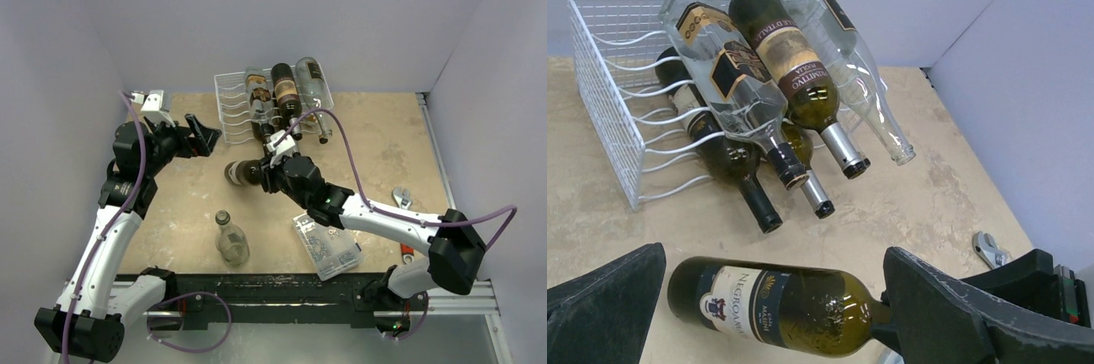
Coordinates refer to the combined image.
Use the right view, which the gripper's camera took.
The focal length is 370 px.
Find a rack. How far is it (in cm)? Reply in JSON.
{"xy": [608, 87], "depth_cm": 37.1}
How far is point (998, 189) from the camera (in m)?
0.847
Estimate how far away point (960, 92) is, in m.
0.900
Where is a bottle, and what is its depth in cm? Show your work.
Pixel: (783, 307)
Edges: (769, 344), (786, 265)
Size in pixels = √((786 - 769)² + (344 - 265)²) = 81 px
Physical size ≈ 6.8 cm
Depth = focal length · physical size / size in pixels = 370 · 6.8 / 81 = 31.1 cm
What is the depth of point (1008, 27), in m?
0.787
